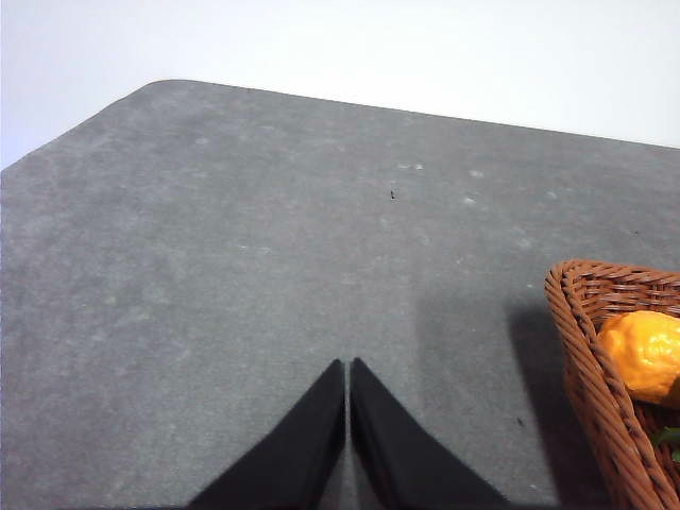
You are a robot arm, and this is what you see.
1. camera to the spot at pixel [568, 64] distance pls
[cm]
67.7 cm.
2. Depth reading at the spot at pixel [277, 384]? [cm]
27.0 cm.
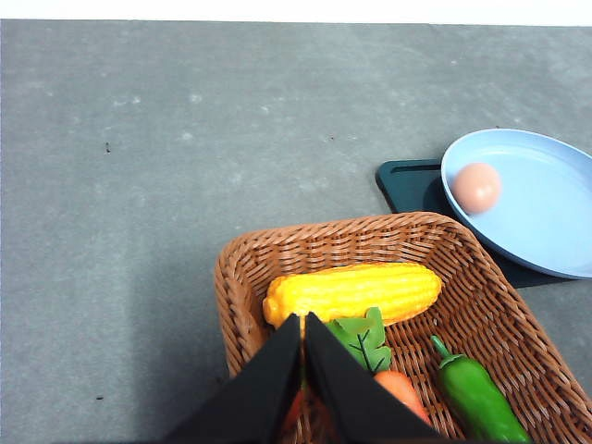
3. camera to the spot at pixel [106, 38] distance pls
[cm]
57.0 cm.
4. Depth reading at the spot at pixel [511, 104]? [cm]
60.1 cm.
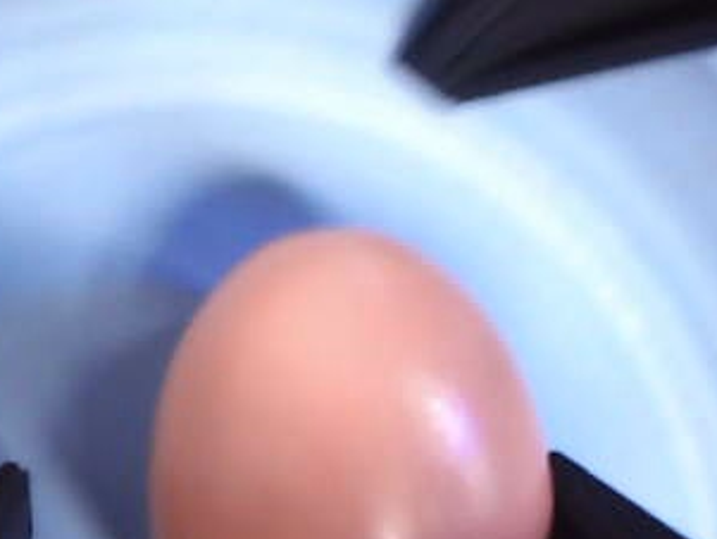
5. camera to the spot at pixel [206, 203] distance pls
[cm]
15.7 cm.
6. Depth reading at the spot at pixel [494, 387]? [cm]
11.3 cm.
